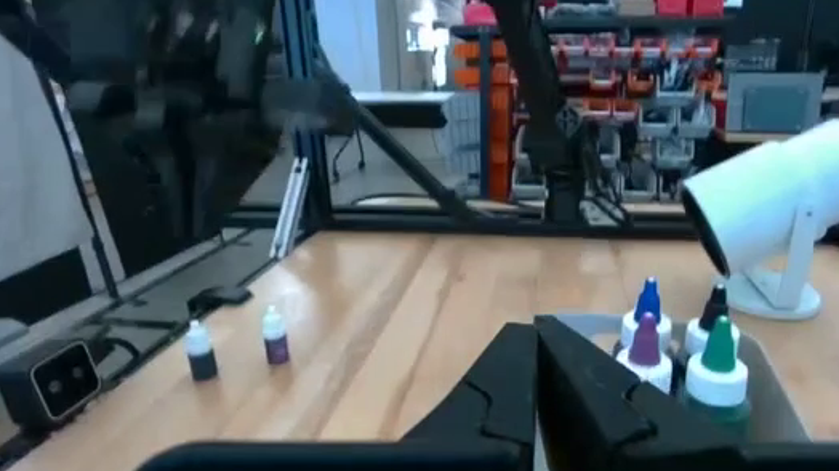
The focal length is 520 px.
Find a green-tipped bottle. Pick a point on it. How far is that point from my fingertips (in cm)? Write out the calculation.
Where the fingertips would meet: pixel (533, 333), depth ≈ 10.9 cm
Green-tipped bottle: pixel (713, 394), depth ≈ 24.5 cm
Ahead = object depth − fingertip depth = 24.5 − 10.9 = 13.6 cm
Right of the fingertips ≈ 9.9 cm
Down from the fingertips ≈ 5.2 cm
Distance = √(ahead² + right² + down²) = √(13.6² + 9.9² + 5.2²) = 17.6 cm
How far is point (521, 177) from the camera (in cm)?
244.0
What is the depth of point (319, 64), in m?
0.696
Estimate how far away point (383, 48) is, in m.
4.733
